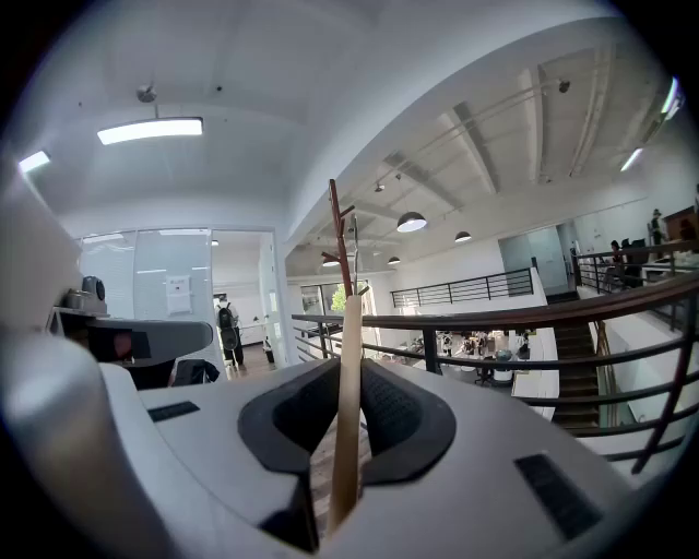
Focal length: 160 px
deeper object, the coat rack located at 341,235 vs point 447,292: Point 447,292.
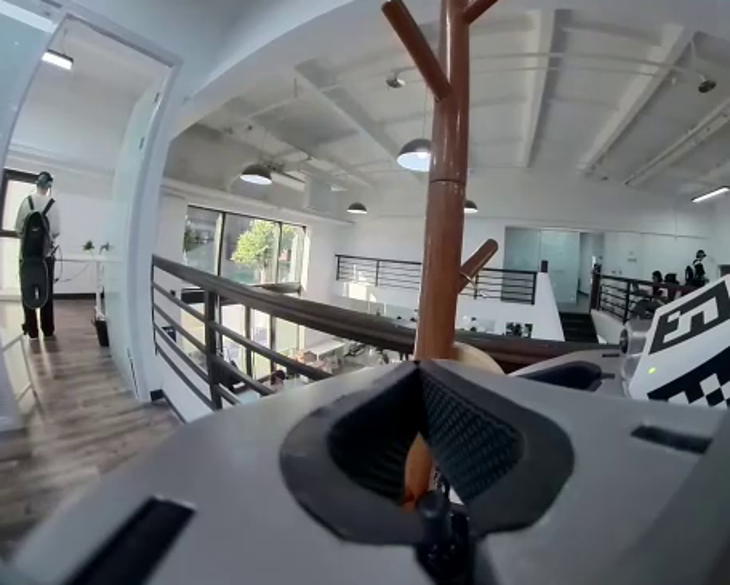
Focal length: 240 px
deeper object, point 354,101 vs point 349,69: Point 354,101.
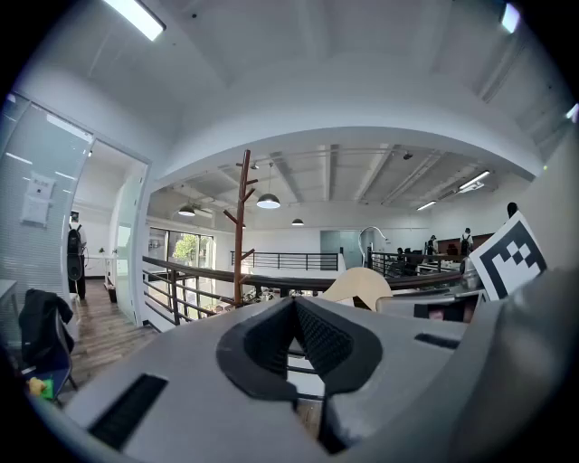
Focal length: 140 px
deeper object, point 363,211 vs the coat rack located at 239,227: Point 363,211.
